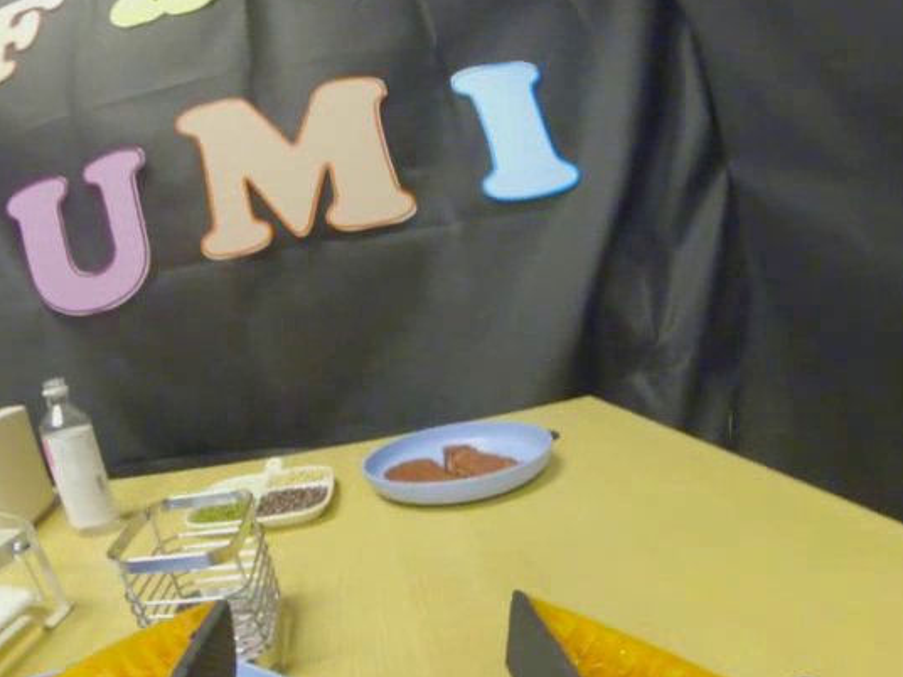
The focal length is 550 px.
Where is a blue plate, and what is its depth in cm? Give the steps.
Position in the image: (516, 442)
Edge pixels: (367, 474), (549, 452)
Size in pixels = sqrt((549 - 367)^2 + (474 - 452)^2) = 183 px
Real size ≈ 19.1 cm
Depth = focal length * real size / size in pixels = 550 * 19.1 / 183 = 57.4 cm
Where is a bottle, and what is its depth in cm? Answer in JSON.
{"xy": [66, 428], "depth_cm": 52.9}
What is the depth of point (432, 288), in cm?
84.4
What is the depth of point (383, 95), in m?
0.795
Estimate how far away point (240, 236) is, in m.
0.840
